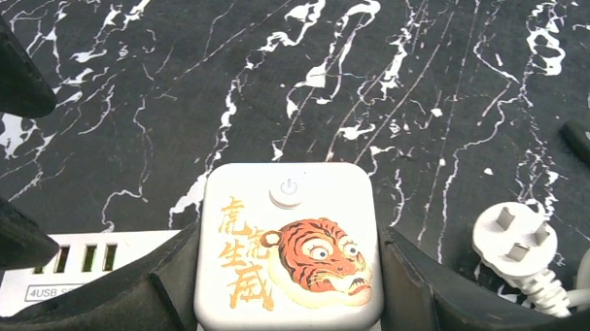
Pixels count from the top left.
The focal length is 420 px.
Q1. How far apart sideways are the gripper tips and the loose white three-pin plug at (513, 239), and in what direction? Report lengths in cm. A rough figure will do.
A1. About 10 cm right, I think.

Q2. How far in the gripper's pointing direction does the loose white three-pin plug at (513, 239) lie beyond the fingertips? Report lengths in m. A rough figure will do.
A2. The loose white three-pin plug at (513, 239) is 0.02 m ahead.

